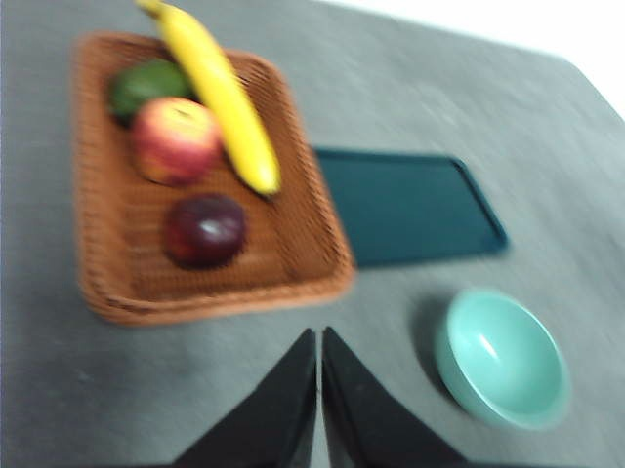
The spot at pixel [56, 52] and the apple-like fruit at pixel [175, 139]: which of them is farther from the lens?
The spot at pixel [56, 52].
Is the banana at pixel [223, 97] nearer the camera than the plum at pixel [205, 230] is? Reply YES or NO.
NO.
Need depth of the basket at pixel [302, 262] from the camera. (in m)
Around 0.390 m.
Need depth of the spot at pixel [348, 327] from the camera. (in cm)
Around 40.4 cm.
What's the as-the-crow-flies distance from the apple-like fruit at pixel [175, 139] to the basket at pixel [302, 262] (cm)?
Around 14.6 cm.
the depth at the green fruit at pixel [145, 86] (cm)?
Around 38.8 cm.
